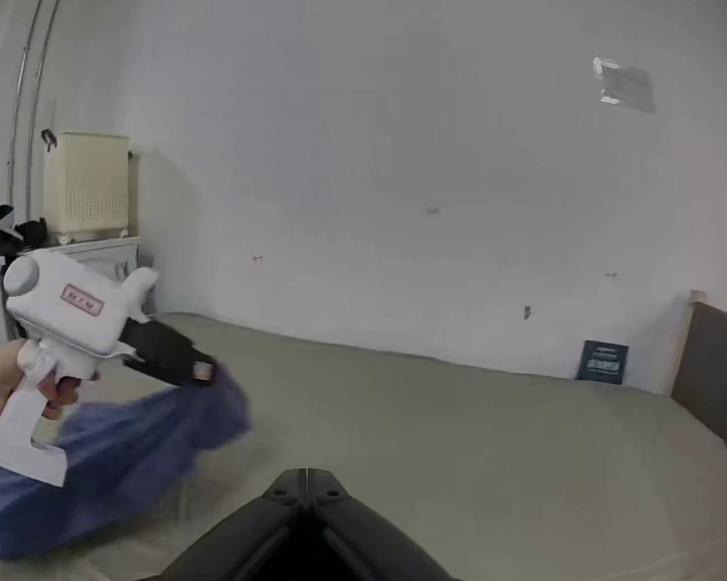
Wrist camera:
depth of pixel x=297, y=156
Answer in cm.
117.2

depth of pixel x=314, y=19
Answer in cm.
105.9

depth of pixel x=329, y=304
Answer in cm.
121.4

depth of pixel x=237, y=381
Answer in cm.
80.3

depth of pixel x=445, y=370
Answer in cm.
100.2

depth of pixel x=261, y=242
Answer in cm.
126.5

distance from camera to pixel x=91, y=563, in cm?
22.8

